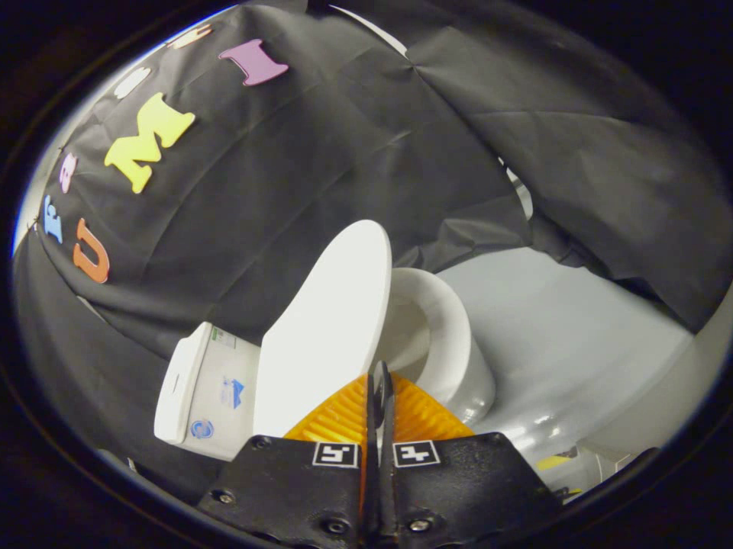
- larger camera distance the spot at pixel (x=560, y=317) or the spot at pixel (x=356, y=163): the spot at pixel (x=356, y=163)
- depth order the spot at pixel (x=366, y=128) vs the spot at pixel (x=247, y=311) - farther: the spot at pixel (x=247, y=311)
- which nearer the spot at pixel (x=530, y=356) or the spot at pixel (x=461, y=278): the spot at pixel (x=530, y=356)
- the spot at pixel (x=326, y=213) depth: 36.2 inches
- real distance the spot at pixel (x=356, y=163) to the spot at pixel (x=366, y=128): 6.3 inches
